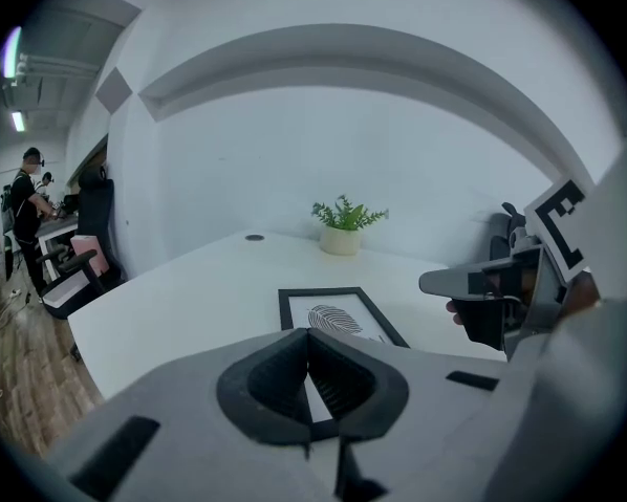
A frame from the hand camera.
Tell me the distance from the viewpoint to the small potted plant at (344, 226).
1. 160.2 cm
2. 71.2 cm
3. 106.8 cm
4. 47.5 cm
4

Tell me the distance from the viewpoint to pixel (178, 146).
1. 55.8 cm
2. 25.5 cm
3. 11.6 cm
1

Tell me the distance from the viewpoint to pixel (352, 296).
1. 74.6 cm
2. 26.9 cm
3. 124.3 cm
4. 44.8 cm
2

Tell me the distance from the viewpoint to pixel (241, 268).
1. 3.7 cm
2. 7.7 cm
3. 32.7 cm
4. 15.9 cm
3

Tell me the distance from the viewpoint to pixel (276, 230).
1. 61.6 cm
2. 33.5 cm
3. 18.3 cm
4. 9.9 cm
1

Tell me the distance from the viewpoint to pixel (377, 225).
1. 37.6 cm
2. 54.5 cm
2

